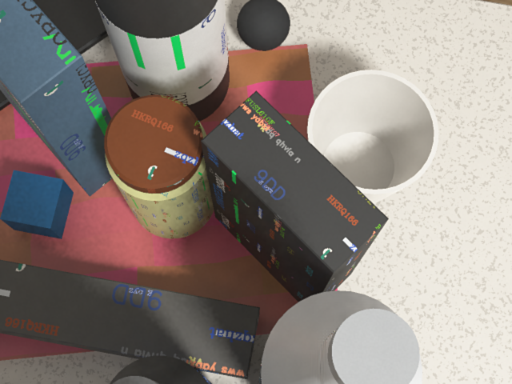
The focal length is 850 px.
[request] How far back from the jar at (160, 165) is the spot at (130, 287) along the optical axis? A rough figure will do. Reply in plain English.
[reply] Roughly 78 millimeters.
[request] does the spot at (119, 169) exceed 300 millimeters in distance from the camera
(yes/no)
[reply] Yes.
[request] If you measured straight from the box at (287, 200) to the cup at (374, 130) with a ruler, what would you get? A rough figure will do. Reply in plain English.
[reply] I'd say 203 millimeters.
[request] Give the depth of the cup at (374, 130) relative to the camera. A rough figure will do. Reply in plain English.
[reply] Maybe 616 millimeters.
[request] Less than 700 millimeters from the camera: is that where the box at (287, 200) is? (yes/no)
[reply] Yes.
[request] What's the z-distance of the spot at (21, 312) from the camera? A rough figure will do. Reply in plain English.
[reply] Depth: 554 millimeters.
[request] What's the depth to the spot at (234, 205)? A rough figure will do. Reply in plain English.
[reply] Somewhere near 505 millimeters.
